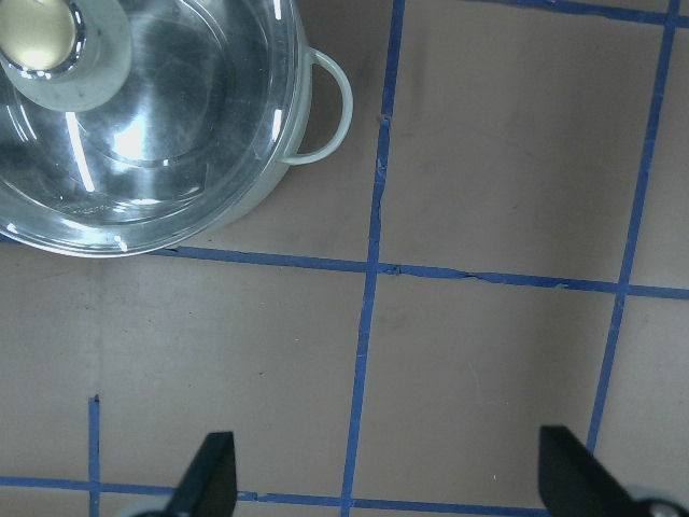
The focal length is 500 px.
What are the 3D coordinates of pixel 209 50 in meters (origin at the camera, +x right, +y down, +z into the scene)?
(-0.105, -0.159, 0.382)

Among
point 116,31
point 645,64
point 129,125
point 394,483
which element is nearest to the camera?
point 116,31

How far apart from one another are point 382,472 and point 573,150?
1.160ft

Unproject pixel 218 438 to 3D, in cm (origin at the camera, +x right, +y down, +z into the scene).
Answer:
(-3.6, 5.0, 13.8)

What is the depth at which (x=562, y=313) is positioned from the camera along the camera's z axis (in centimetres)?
47.3

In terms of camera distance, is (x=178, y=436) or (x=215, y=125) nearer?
(x=215, y=125)

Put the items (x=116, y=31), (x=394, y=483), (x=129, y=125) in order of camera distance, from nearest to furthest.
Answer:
(x=116, y=31), (x=129, y=125), (x=394, y=483)

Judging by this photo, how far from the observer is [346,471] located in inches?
19.42

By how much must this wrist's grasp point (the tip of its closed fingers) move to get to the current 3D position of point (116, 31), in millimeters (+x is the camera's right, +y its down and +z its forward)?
(-130, -175, 97)

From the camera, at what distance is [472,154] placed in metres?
0.443

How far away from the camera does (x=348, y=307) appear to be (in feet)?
1.522

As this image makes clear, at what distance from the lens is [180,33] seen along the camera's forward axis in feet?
1.226

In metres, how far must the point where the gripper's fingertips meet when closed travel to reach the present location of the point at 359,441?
0.349

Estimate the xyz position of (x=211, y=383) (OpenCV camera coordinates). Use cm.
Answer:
(-12.7, 11.8, 47.2)

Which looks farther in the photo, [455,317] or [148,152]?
[455,317]

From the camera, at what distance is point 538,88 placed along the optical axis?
1.429 feet

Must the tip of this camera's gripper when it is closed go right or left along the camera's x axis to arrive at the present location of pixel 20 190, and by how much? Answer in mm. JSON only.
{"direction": "left", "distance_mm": 221}

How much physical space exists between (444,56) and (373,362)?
28.1cm

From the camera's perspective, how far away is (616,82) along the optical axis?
437mm

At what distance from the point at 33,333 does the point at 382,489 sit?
363 millimetres

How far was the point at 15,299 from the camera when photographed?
45.2 cm

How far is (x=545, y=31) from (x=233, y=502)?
0.437 m

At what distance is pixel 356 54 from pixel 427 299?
0.226 m

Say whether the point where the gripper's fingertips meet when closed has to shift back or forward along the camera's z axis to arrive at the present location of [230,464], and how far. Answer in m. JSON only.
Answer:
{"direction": "back", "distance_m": 0.020}

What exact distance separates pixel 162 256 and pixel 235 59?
184 millimetres

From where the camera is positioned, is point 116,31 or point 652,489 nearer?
point 116,31

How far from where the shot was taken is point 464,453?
0.495m
